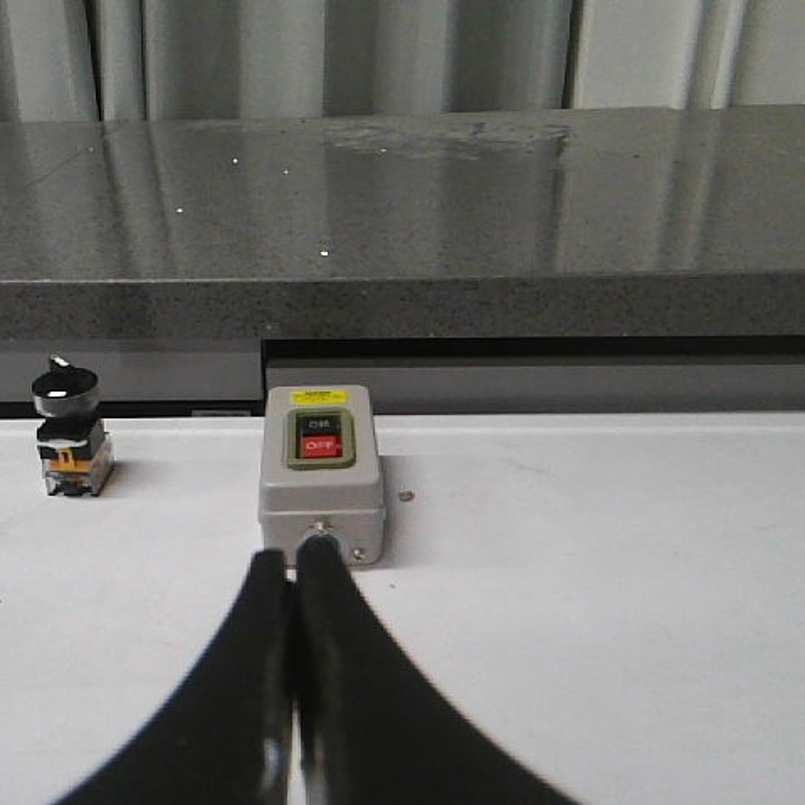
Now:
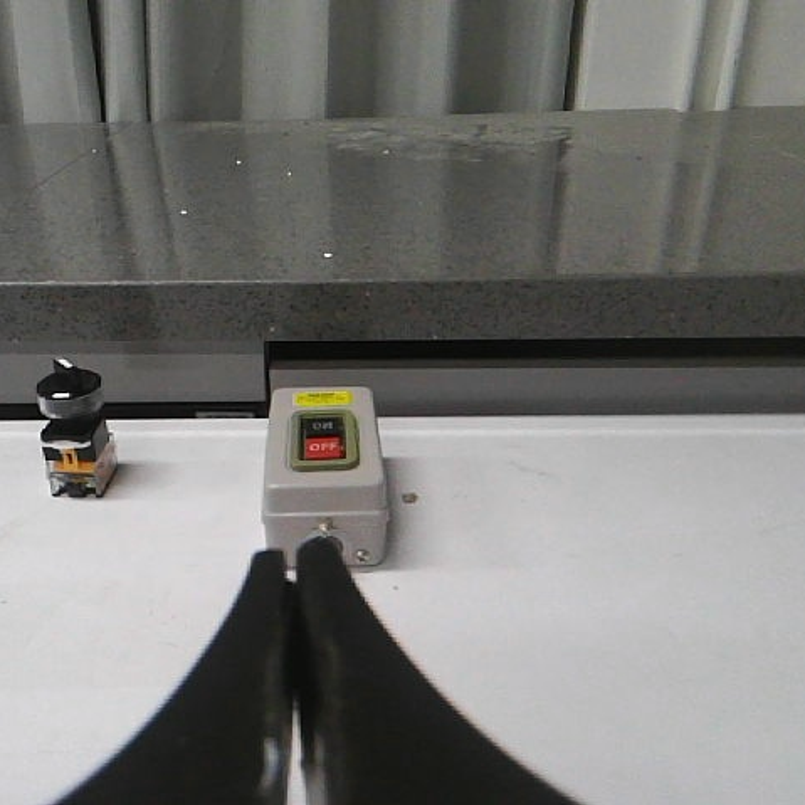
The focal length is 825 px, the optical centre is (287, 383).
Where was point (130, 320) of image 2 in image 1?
[126, 318]
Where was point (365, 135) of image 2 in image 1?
[362, 134]
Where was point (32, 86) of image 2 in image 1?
[29, 85]
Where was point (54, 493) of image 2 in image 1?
[50, 492]
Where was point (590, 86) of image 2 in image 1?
[588, 85]
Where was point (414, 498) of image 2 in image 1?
[411, 496]
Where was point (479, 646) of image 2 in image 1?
[477, 644]
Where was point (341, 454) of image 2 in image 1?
[338, 452]
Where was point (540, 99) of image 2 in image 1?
[538, 98]
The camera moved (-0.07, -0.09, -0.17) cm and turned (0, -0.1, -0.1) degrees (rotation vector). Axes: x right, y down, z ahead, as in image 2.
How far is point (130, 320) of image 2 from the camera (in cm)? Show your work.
Match in image 1: (126, 318)
Lens distortion: small
With the camera's turn undone = (126, 318) rotated by (0, 0.1, 0.1) degrees = (128, 318)
Disparity in x = 128 - 130 = -2 px, too small to triangulate
Estimated depth ≈ 50.3 cm
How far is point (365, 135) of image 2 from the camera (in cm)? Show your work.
Match in image 1: (362, 134)
Lens distortion: small
With the camera's turn undone = (362, 134) rotated by (0, 0.1, 0.1) degrees = (364, 134)
Disparity in x = 364 - 365 = -1 px, too small to triangulate
Estimated depth ≈ 91.9 cm
